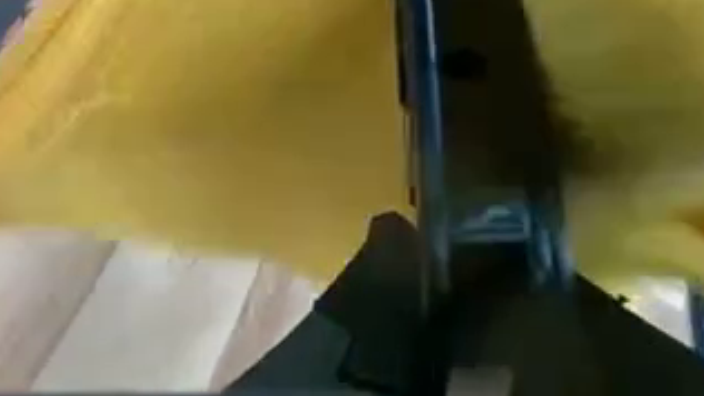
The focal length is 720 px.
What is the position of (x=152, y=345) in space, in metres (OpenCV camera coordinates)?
(-0.097, 0.071, 0.363)

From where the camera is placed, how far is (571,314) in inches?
2.89

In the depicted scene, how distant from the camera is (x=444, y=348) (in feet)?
0.24

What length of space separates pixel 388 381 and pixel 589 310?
0.96 inches

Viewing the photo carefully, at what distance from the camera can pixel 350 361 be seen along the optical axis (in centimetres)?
6.6

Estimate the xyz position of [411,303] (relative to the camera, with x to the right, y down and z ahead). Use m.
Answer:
(0.006, 0.011, 0.079)

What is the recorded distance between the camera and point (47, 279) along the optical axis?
1.170ft

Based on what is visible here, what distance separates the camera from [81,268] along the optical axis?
367 millimetres

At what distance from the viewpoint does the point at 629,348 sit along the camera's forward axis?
6.7 centimetres

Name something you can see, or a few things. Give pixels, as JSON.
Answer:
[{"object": "cloth", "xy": [270, 58]}]

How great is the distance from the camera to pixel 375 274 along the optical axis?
8.5 centimetres

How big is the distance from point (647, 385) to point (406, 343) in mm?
22

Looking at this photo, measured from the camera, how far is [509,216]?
7.6cm
